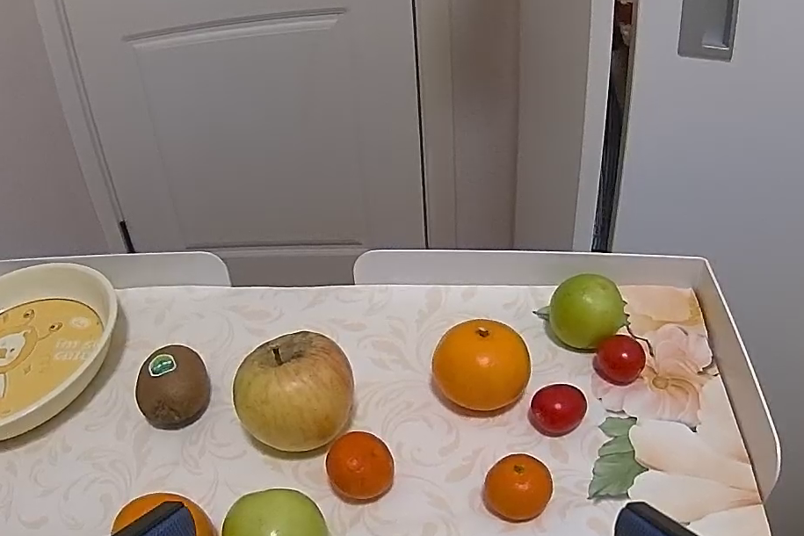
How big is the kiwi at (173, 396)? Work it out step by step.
Physical size ≈ 5.8 cm
Endpoints: (173, 344), (173, 430)
Size in pixels = 430 - 344 = 86 px
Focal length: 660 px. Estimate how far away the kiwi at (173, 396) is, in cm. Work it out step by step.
Depth = focal length × physical size / size in pixels = 660 × 5.8 / 86 = 44.5 cm
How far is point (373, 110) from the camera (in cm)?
130.9
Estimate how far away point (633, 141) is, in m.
0.487
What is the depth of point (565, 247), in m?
0.609
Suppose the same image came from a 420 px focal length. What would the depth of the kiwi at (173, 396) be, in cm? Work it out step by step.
Depth = focal length × physical size / size in pixels = 420 × 5.8 / 86 = 28.3 cm
